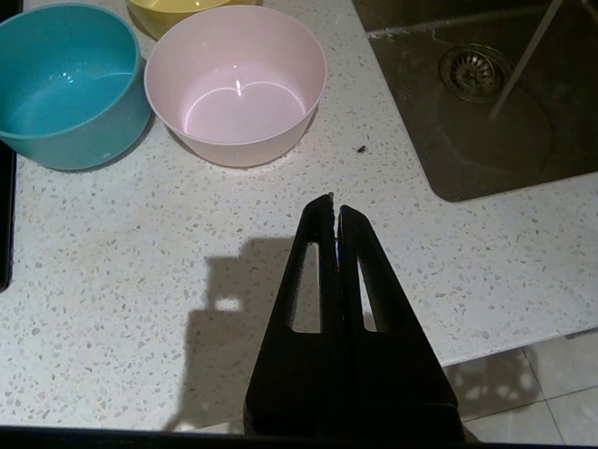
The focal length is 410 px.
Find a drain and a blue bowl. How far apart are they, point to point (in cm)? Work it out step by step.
Drain: pixel (474, 66), depth ≈ 58.3 cm
Blue bowl: pixel (51, 86), depth ≈ 30.5 cm
Gap in the image plane ≈ 46.6 cm
Depth gap = 58.3 - 30.5 = 27.8 cm
Distance = sqrt(gap in the image plane^2 + depth gap^2) = sqrt(46.6^2 + 27.8^2) = 54.3 cm
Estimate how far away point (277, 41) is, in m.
0.30
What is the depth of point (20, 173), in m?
0.28
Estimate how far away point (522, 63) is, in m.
0.59
